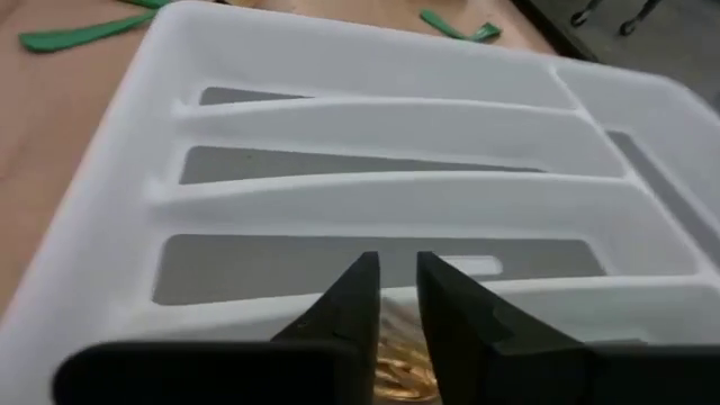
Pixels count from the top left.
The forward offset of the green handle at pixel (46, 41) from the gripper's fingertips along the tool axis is 16.2 centimeters.
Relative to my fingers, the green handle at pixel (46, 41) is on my left.
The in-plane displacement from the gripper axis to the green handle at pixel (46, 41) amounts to 21.7 centimeters left and 7.3 centimeters up.
